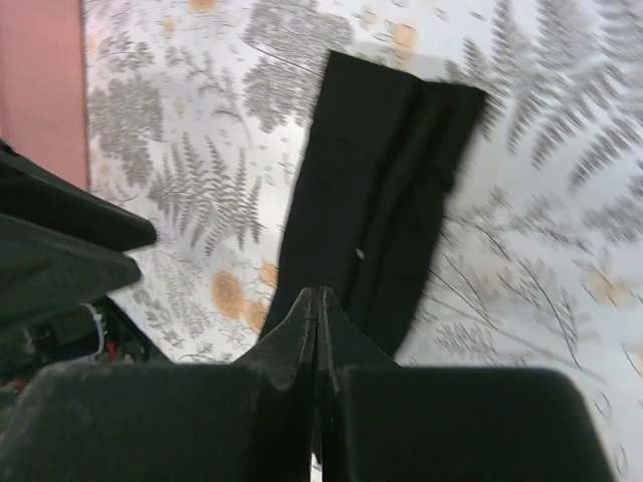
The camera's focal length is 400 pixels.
### Distance from camera to the surface at x=63, y=204 minus distance to the surface at x=627, y=340: what is it?
3.2 cm

### What is the range offset of the surface at x=191, y=138 behind the surface at x=519, y=224?
14.3 cm

### Tell me how far it is between the surface at x=63, y=204 and the surface at x=627, y=340.
26.5 cm

